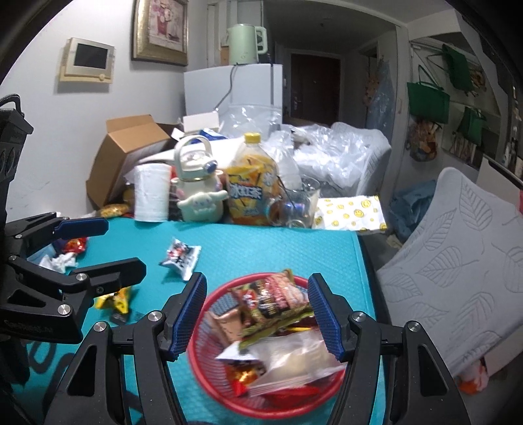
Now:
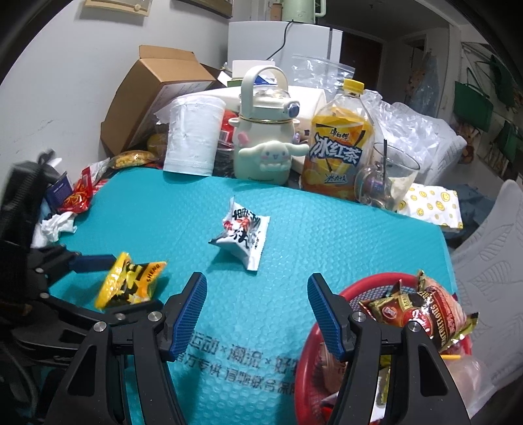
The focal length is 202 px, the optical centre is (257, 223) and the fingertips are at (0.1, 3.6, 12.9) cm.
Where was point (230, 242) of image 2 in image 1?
[171, 263]
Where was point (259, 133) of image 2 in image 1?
[190, 188]
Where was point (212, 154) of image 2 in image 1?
[165, 206]
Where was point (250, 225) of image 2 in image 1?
[184, 252]
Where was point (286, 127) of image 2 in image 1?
[208, 181]
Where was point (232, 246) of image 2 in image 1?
[173, 266]
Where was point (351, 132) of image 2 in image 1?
[251, 176]
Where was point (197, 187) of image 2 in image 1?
[156, 230]
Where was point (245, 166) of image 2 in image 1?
[186, 212]
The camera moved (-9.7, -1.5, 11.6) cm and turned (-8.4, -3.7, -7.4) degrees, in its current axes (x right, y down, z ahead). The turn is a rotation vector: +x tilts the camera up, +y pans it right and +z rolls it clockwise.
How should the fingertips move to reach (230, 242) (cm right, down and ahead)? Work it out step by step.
Match in image 1: (171, 263)
Lens distortion: too large to triangulate
Depth ≈ 19.5 cm
Right of the camera = (x − centre x) × depth ÷ focal length = (230 − 257) × 19.5 ÷ 202 = -2.6 cm
Down from the camera = (y − centre y) × depth ÷ focal length = (242 − 223) × 19.5 ÷ 202 = 1.8 cm
Offset = (right, down, depth) − fingertips = (-2.6, 1.8, 19.5) − (0.1, 3.6, 12.9) = (-2.7, -1.8, 6.6) cm
Is that point where the fingertips would close? no
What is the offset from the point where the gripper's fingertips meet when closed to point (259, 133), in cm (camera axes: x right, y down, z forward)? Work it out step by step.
Match in image 1: (190, 188)
Lens distortion: too large to triangulate
Depth ≈ 25.3 cm
Right of the camera ≈ 0.3 cm
Down from the camera ≈ -12.1 cm
Offset = (right, down, depth) − fingertips = (0.3, -12.1, 25.3) − (0.1, 3.6, 12.9) = (0.2, -15.7, 12.4) cm
Is that point where the fingertips would close? no
